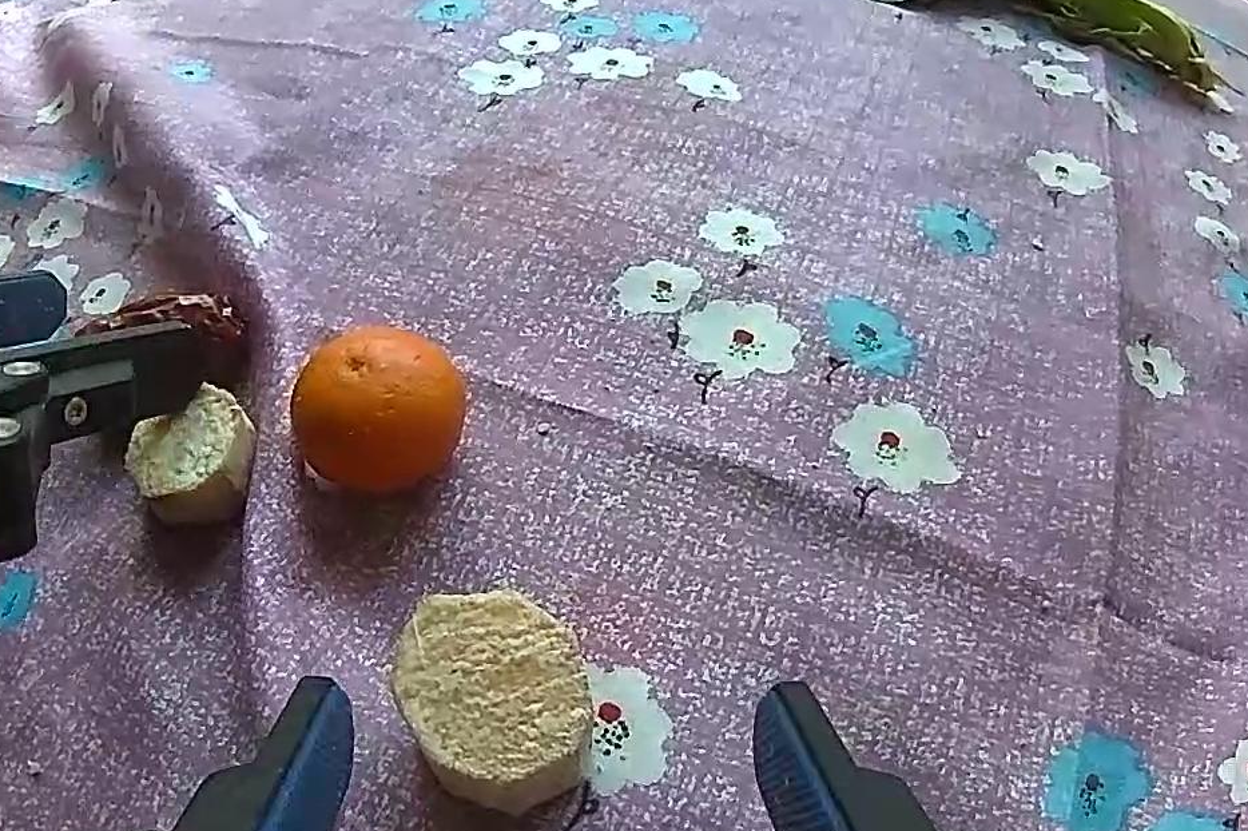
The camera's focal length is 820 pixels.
Grasp planning: width of the beige chunk located at (491,688)? Round it. -> 0.03m.
Camera-wise, the beige chunk located at (491,688) or the purple flowered cloth located at (1165,494), which is closer? -> The beige chunk.
Measure how far the beige chunk located at (491,688) and the purple flowered cloth located at (1165,494) are from each other. Round it. -> 0.16m.
